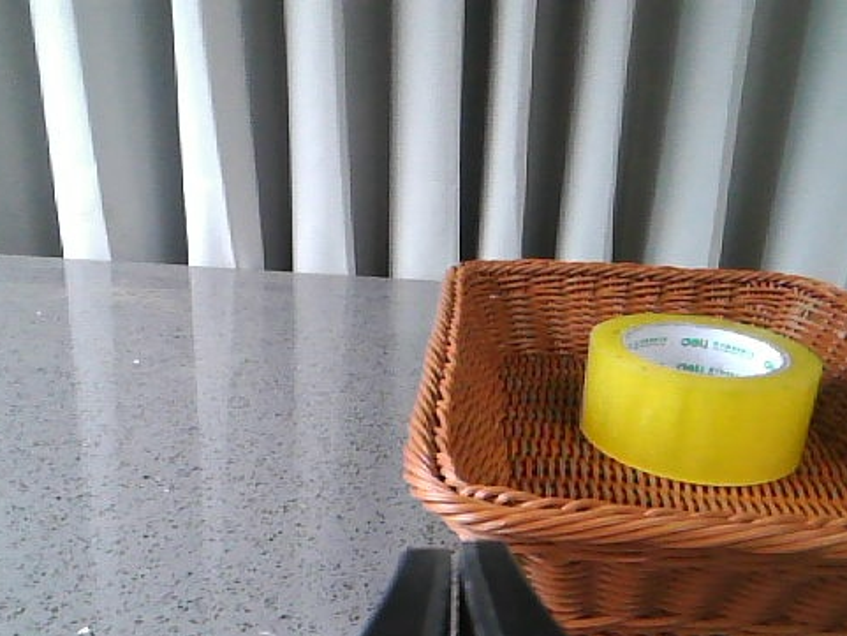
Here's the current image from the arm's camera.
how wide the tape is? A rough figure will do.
0.11 m
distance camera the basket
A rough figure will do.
0.27 m
